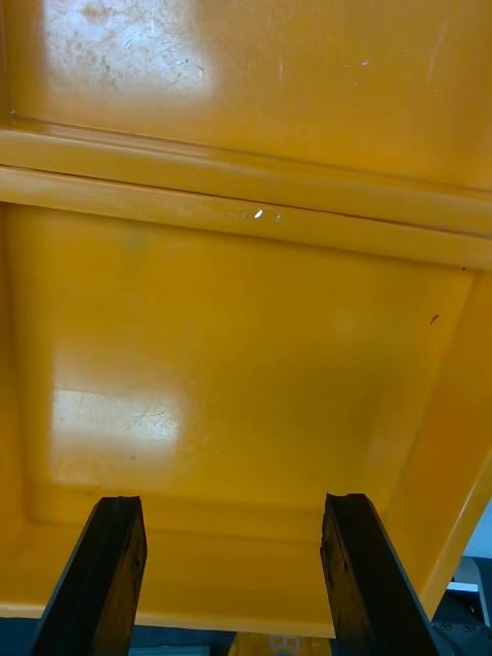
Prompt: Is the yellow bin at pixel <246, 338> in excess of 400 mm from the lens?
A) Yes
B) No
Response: B)

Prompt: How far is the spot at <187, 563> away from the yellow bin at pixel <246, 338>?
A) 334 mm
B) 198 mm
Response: B)

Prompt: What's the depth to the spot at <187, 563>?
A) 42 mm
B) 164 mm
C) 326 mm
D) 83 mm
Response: C)

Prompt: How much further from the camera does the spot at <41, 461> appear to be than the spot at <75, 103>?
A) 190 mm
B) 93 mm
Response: B)

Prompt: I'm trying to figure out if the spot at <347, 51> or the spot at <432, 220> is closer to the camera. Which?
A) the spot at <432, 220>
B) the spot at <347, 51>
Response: A)

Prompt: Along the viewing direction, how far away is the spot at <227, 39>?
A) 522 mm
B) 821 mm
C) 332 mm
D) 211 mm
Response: D)

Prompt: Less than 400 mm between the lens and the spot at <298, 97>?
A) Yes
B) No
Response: A)

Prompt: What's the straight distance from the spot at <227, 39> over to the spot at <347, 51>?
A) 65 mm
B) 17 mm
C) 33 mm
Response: A)

